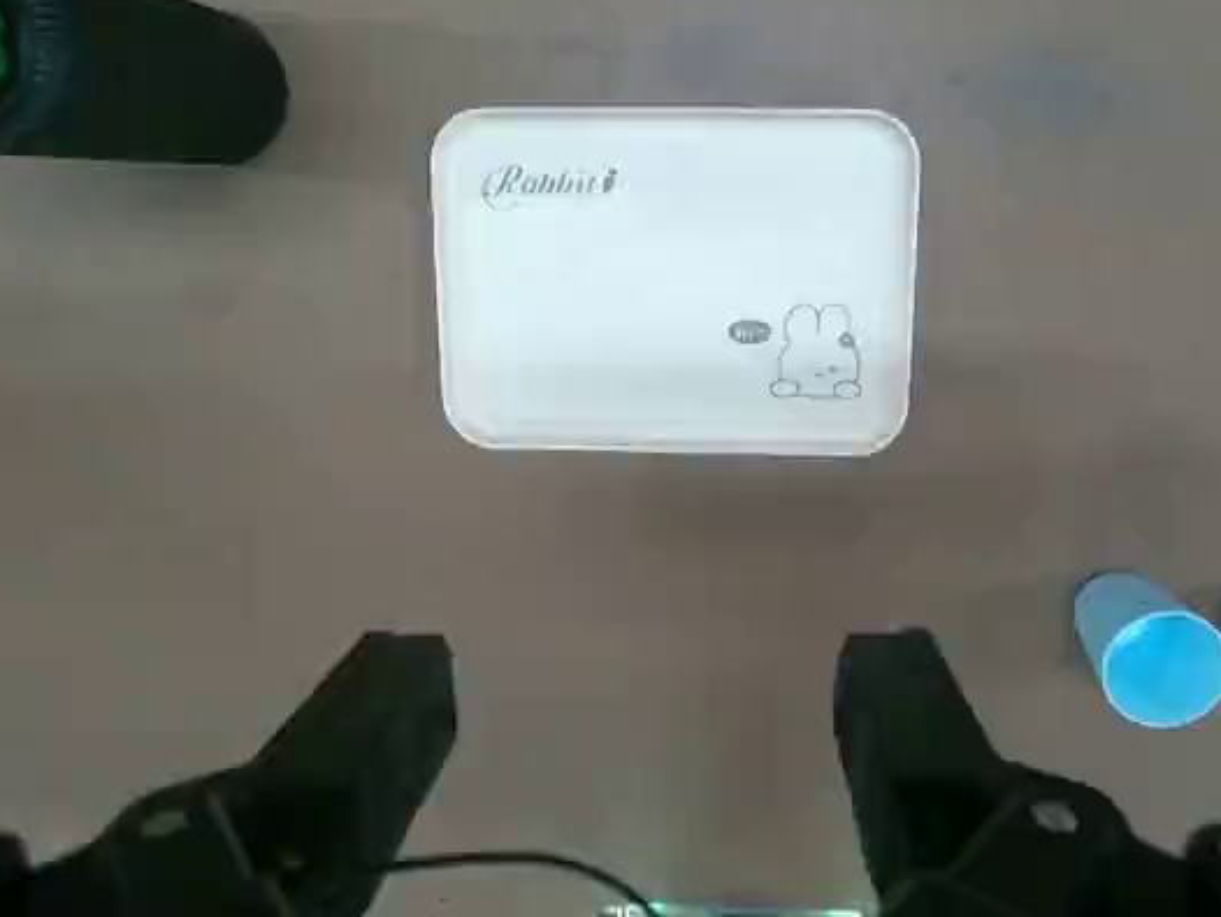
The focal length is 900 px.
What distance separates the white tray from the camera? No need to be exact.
Along the camera's viewing axis, the white tray is 58 centimetres out.
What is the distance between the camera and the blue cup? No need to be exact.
From where the picture was taken, the blue cup is about 57 centimetres away.
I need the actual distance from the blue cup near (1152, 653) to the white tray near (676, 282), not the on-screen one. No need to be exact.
Going straight from the blue cup to the white tray covers 39 centimetres.
